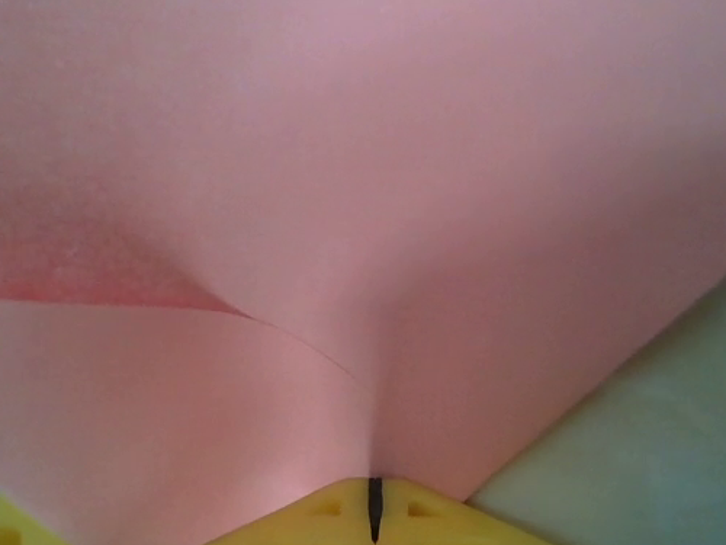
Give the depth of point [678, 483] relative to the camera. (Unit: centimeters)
5.9 centimeters from the camera.
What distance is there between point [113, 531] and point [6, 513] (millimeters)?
I get 19 millimeters.
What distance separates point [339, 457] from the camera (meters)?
That's 0.098 meters.
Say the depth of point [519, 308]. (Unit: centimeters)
I'd estimate 6.8 centimeters.
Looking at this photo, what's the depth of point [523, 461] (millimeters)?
Roughly 73 millimeters.
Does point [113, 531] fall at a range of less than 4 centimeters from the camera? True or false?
false
